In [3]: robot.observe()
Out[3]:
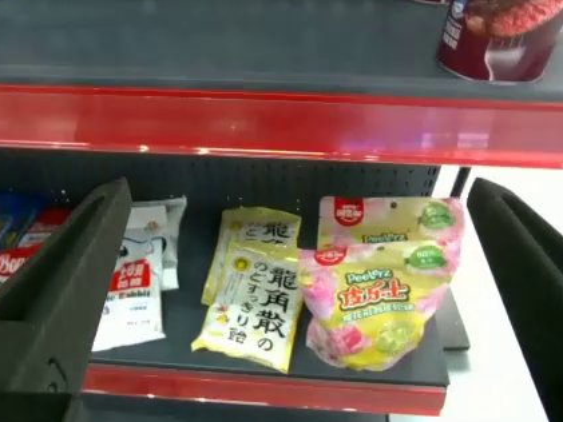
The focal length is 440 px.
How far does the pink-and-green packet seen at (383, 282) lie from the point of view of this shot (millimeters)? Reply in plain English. The depth of the pink-and-green packet seen at (383, 282) is 504 mm.
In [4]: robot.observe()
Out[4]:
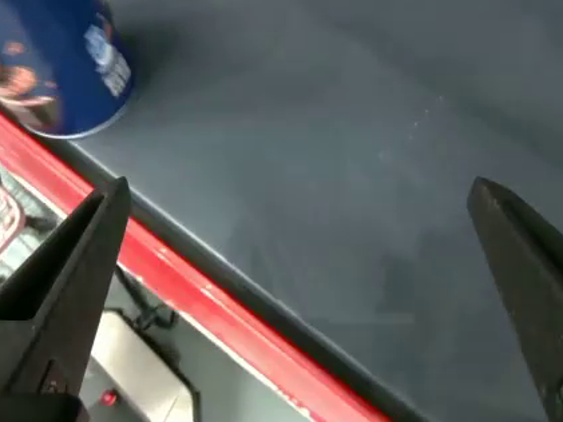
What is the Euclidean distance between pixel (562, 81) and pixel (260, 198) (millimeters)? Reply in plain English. A straight line from pixel (562, 81) to pixel (260, 198) would be 167 mm long.
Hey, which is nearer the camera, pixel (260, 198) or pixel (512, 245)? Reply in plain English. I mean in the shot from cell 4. Of pixel (260, 198) and pixel (512, 245), the shallower in depth is pixel (512, 245).
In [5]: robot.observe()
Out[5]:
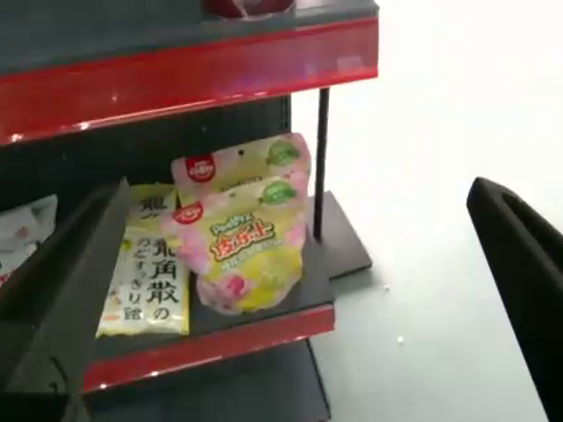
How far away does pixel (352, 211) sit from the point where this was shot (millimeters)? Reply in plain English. In this image, the depth of pixel (352, 211) is roughly 1352 mm.
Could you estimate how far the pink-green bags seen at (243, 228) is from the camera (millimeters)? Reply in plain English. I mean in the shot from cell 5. In camera coordinates, the pink-green bags seen at (243, 228) has a depth of 529 mm.
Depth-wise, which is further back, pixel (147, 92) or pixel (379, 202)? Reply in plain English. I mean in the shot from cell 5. Of pixel (147, 92) and pixel (379, 202), the more distant from the viewpoint is pixel (379, 202).
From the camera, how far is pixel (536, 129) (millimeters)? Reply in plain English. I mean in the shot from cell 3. The z-distance from the camera to pixel (536, 129) is 272 mm.
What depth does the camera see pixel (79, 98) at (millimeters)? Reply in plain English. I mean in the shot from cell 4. Relative to the camera, pixel (79, 98) sits at a depth of 186 mm.
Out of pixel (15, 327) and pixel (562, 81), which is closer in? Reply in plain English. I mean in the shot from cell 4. Of the two, pixel (15, 327) and pixel (562, 81), the one nearest the camera is pixel (15, 327).
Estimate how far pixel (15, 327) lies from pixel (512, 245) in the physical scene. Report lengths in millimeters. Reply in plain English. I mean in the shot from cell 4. The 3D distance between pixel (512, 245) and pixel (15, 327) comes to 103 mm.
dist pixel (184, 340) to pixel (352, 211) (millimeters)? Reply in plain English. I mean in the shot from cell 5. Pixel (184, 340) and pixel (352, 211) are 849 mm apart.
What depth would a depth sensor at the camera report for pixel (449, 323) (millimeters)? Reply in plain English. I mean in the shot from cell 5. Pixel (449, 323) lies at roughly 1144 mm from the camera.
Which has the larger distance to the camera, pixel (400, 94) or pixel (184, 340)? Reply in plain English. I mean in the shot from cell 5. Comparing pixel (184, 340) and pixel (400, 94), the more distant object is pixel (400, 94).
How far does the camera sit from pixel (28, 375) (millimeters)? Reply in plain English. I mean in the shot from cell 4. The distance from the camera to pixel (28, 375) is 69 mm.
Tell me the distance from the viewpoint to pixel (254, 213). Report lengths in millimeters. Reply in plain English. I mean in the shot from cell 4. The camera is separated from pixel (254, 213) by 201 mm.
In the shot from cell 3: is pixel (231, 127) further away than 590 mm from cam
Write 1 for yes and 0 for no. 0
